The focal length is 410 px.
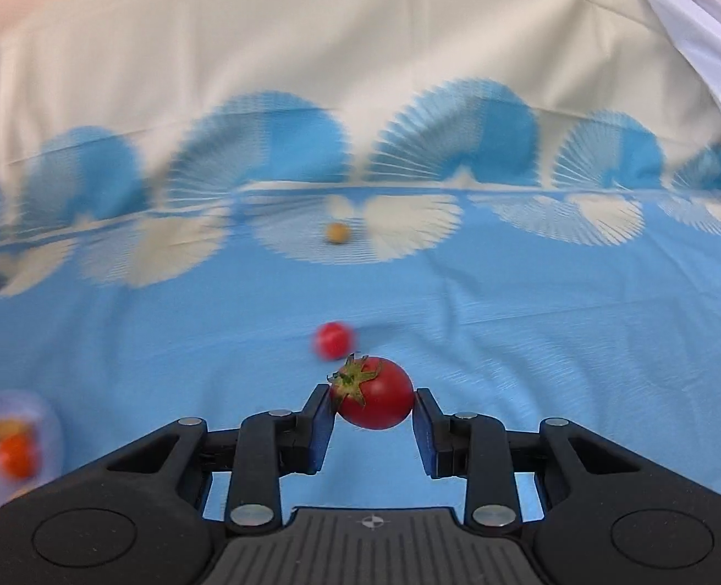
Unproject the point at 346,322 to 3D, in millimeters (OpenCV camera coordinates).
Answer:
(-12, 25, 355)

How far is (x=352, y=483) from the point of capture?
0.228m

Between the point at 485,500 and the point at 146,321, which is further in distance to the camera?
the point at 146,321

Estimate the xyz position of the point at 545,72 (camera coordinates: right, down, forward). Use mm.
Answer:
(261, -318, 488)

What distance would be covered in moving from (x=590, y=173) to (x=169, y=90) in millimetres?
650

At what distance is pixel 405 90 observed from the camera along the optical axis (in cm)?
48.5

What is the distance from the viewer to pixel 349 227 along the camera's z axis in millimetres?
487

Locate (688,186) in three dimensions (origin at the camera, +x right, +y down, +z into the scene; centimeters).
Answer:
(62.7, -20.9, 58.9)

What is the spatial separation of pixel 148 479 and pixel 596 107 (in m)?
0.704

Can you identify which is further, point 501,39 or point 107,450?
point 501,39

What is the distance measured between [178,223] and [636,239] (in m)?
0.599

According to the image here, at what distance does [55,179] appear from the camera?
1.589ft

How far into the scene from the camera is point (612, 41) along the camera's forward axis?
48.6 cm

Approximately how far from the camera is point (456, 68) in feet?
1.562

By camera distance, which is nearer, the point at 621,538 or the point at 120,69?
the point at 621,538

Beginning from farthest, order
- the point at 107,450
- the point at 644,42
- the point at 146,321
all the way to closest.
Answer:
1. the point at 644,42
2. the point at 146,321
3. the point at 107,450

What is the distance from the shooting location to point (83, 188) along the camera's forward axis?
0.503 meters

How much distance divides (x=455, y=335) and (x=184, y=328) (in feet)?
0.801

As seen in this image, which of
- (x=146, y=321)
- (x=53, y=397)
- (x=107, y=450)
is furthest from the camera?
(x=146, y=321)

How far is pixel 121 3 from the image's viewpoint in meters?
0.409

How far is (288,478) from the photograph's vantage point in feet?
0.764

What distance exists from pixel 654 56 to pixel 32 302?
1037 mm

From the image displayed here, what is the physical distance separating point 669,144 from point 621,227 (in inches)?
11.67
